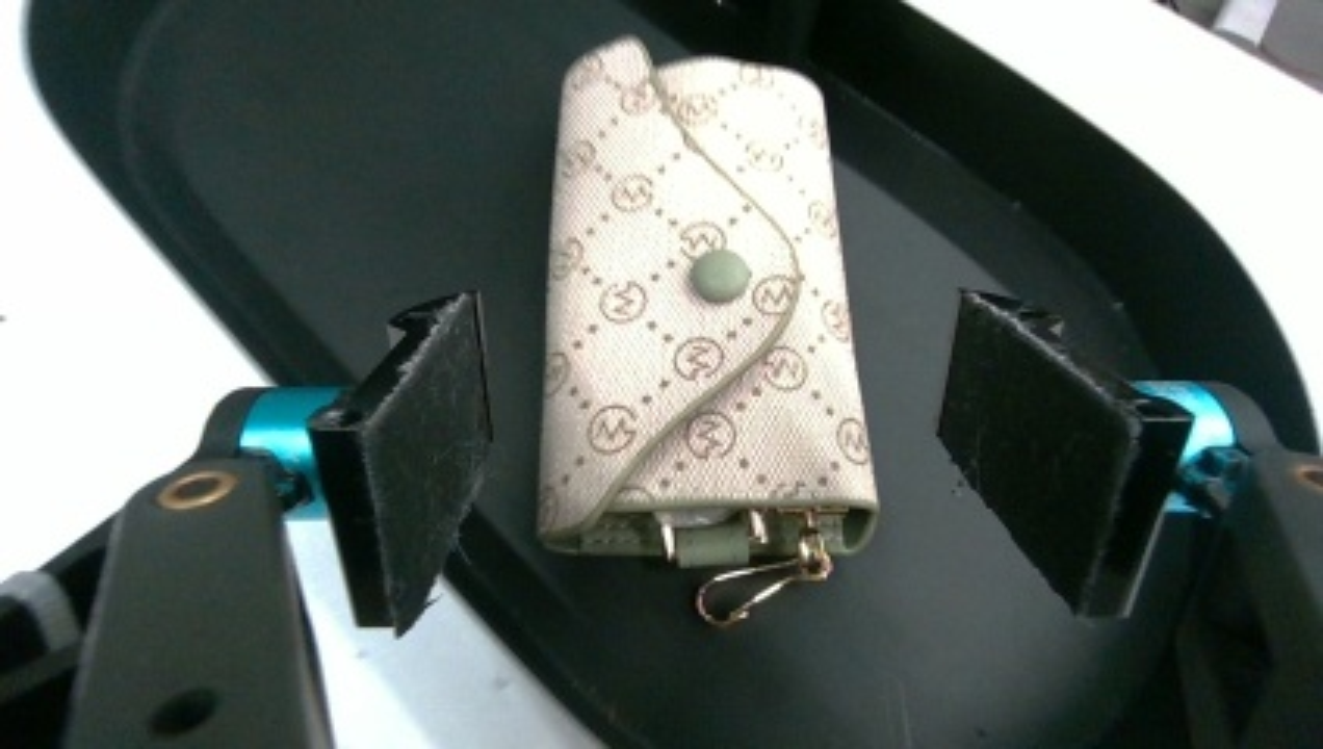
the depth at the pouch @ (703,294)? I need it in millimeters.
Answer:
119mm
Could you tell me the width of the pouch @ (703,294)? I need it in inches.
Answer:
2.2in
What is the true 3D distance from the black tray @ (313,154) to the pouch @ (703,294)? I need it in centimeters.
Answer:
11.6cm
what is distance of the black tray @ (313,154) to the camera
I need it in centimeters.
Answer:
17.0cm
